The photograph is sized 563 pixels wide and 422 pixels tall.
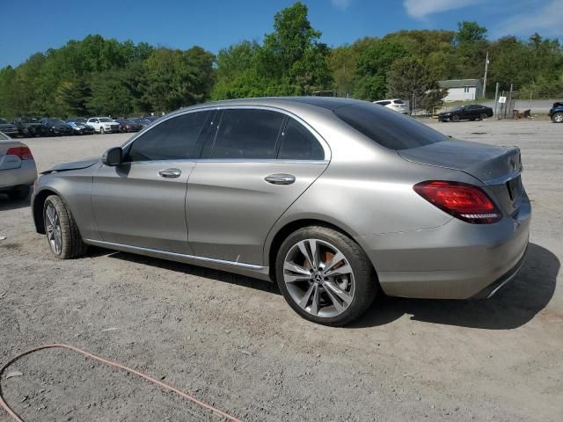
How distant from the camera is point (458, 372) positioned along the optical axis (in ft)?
9.20

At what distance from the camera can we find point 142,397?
2.67 metres

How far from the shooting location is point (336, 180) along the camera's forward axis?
3182mm

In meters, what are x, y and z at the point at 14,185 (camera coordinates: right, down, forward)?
(-4.70, -0.46, 8.29)

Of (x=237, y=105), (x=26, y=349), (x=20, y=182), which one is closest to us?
(x=26, y=349)

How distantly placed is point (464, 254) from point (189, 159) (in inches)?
92.6

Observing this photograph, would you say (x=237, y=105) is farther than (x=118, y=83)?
No

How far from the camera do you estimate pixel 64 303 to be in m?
4.00

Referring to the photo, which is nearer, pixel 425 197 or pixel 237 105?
pixel 425 197

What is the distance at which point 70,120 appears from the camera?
4875cm

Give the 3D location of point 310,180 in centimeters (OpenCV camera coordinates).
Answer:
(20, -21, 327)

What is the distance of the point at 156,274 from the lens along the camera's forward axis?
15.2 feet

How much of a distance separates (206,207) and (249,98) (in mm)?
1062

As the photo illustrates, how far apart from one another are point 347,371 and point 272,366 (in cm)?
47

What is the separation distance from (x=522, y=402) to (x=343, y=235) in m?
1.40

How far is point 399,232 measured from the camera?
9.70 feet

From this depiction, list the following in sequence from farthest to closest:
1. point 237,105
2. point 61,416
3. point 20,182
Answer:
point 20,182 → point 237,105 → point 61,416

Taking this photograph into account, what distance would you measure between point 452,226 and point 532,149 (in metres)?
12.8

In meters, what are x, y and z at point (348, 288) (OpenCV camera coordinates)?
(0.47, 0.54, 3.28)

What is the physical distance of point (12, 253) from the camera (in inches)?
216

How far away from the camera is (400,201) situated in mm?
2945

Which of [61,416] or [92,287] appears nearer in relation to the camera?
[61,416]

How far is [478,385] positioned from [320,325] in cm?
115
